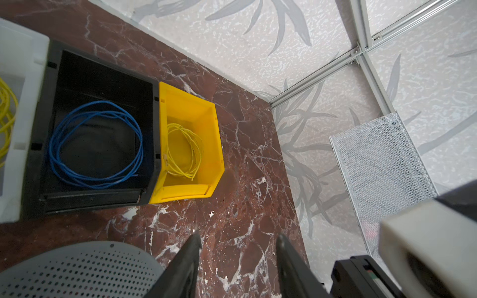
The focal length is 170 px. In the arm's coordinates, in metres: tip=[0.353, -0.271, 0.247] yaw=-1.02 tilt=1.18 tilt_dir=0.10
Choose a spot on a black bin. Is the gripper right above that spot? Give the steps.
Black bin: pixel (154, 123)
Going straight down, the gripper lands at: (132, 249)
Offset right in the image ≈ -0.016 m, ignoring height (the point only appears right of the landing spot because of the viewpoint)
Offset up in the image ≈ 0.152 m
Image right, in the arm's axes = (cos(yaw), sin(yaw)) = (cos(-1.02), sin(-1.02)) = (0.523, -0.852)
Image up, in the arm's axes = (-sin(yaw), cos(yaw)) = (0.852, 0.523)
Move = offset right × image right + offset up × image up = -0.016 × (0.523, -0.852) + 0.152 × (0.852, 0.523) = (0.121, 0.093) m
New position = tip + move = (0.353, -0.271) + (0.121, 0.093) = (0.474, -0.178) m
Length of the move = √(0.121² + 0.093²) = 0.153 m
Lined up (within 0.02 m)? 0.153 ≥ 0.02, so no
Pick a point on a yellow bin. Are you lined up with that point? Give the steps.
Yellow bin: pixel (215, 144)
Going straight down, the gripper lands at: (132, 249)
Offset right in the image ≈ 0.104 m
Offset up in the image ≈ 0.172 m
Image right, in the arm's axes = (cos(yaw), sin(yaw)) = (cos(-1.02), sin(-1.02)) = (0.523, -0.852)
Image up, in the arm's axes = (-sin(yaw), cos(yaw)) = (0.852, 0.523)
Move = offset right × image right + offset up × image up = 0.104 × (0.523, -0.852) + 0.172 × (0.852, 0.523) = (0.201, 0.001) m
New position = tip + move = (0.353, -0.271) + (0.201, 0.001) = (0.554, -0.270) m
Length of the move = √(0.201² + 0.001²) = 0.201 m
Lined up (within 0.02 m)? 0.201 ≥ 0.02, so no
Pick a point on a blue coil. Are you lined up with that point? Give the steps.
Blue coil: pixel (95, 144)
Going straight down, the gripper lands at: (132, 249)
Offset right in the image ≈ -0.068 m
Offset up in the image ≈ 0.128 m
Image right, in the arm's axes = (cos(yaw), sin(yaw)) = (cos(-1.02), sin(-1.02)) = (0.523, -0.852)
Image up, in the arm's axes = (-sin(yaw), cos(yaw)) = (0.852, 0.523)
Move = offset right × image right + offset up × image up = -0.068 × (0.523, -0.852) + 0.128 × (0.852, 0.523) = (0.073, 0.125) m
New position = tip + move = (0.353, -0.271) + (0.073, 0.125) = (0.426, -0.146) m
Length of the move = √(0.073² + 0.125²) = 0.145 m
Lined up (within 0.02 m)? 0.145 ≥ 0.02, so no
